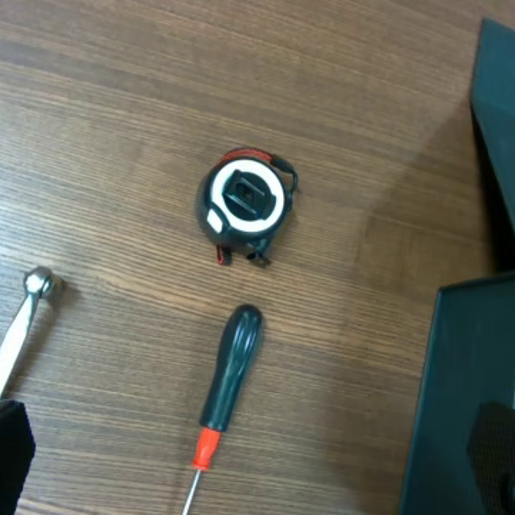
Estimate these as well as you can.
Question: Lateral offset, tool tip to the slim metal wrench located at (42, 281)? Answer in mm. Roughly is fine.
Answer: Just about 111 mm left.

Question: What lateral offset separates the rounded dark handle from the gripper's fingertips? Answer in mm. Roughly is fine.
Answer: 6 mm left to line up with the rounded dark handle.

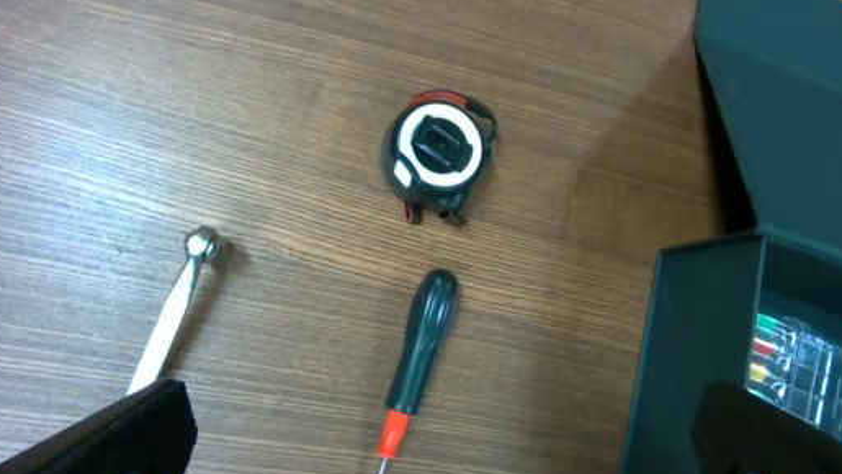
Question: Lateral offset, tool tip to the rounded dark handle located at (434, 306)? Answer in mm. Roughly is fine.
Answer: Just about 6 mm left.

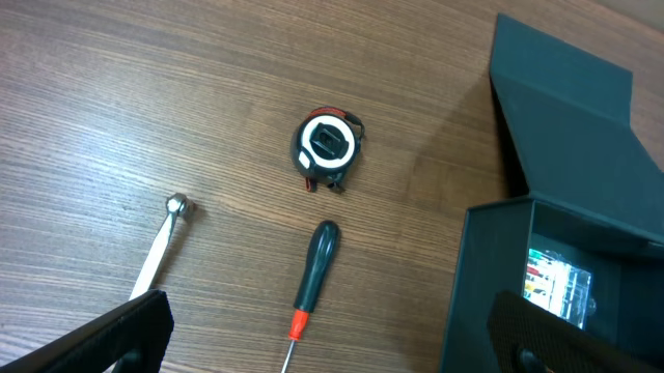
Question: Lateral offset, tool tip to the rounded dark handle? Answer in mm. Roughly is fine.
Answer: Just about 6 mm left.

